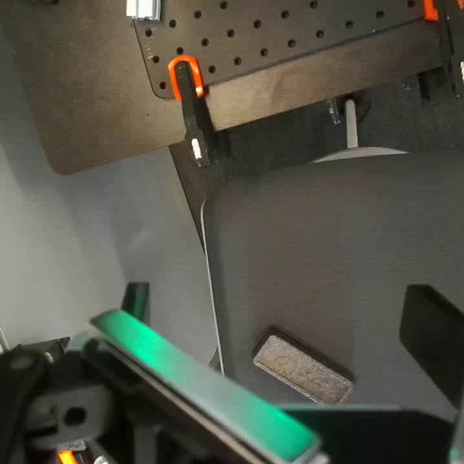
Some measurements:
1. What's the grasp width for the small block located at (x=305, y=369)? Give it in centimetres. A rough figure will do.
6cm.
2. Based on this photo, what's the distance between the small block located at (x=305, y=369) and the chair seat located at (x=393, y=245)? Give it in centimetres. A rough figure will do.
19cm.
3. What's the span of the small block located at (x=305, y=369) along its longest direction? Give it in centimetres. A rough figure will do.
13cm.
